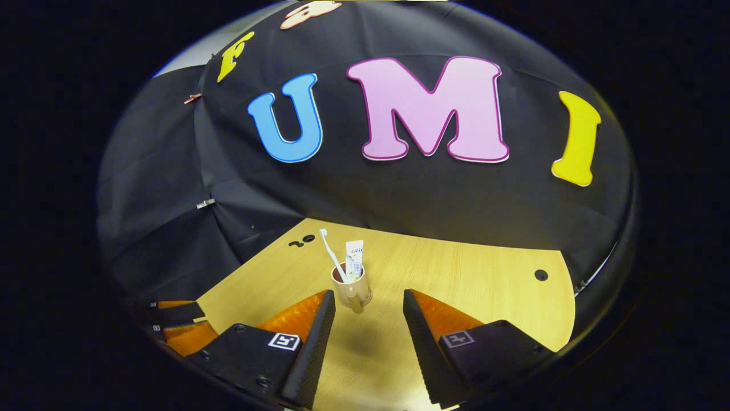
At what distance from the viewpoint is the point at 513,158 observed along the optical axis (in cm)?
30.9

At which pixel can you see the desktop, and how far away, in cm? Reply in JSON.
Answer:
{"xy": [467, 274], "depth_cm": 41.1}

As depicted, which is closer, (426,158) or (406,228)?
(426,158)

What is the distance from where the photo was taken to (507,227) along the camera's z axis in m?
0.421

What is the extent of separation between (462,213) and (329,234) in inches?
19.56

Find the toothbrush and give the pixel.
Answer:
[329, 251]

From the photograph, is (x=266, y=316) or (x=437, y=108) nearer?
(x=437, y=108)

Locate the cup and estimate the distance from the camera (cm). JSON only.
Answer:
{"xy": [350, 290], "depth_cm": 34.4}

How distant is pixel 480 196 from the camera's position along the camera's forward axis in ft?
1.340

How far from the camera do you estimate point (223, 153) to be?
2.089 feet

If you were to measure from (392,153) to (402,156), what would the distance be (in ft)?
0.094

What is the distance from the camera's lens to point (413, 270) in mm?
472

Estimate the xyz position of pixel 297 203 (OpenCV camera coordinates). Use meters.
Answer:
(-0.283, -0.032, 0.724)

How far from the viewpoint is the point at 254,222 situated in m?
0.846

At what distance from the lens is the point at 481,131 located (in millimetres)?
309

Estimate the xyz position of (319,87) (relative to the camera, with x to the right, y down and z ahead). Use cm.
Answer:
(-12.1, -36.5, 36.5)

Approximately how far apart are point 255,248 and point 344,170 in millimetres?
806

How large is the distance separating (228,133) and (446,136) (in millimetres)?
837

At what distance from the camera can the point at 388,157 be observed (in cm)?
44.2

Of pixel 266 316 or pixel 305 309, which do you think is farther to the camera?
pixel 266 316
